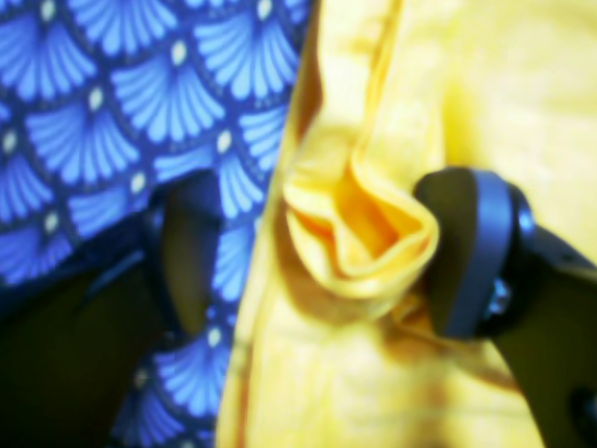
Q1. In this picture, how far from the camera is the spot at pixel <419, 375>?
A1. 4.5in

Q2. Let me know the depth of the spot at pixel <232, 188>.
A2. 4.8in

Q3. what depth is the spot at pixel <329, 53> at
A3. 4.4in

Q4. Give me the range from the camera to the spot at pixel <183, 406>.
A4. 5.2in

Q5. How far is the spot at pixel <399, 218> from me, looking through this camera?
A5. 3.9in

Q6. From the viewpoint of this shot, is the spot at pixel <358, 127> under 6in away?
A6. yes

